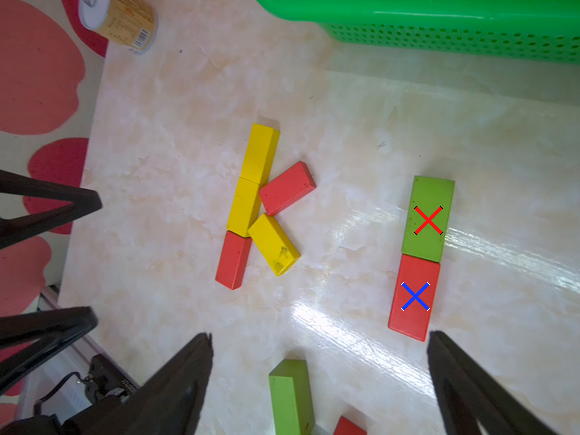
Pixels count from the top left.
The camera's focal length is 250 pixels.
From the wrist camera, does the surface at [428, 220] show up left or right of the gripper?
Right
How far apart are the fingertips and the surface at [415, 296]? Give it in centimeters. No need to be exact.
13 centimeters
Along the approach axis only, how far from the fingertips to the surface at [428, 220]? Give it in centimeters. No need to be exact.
11 centimeters
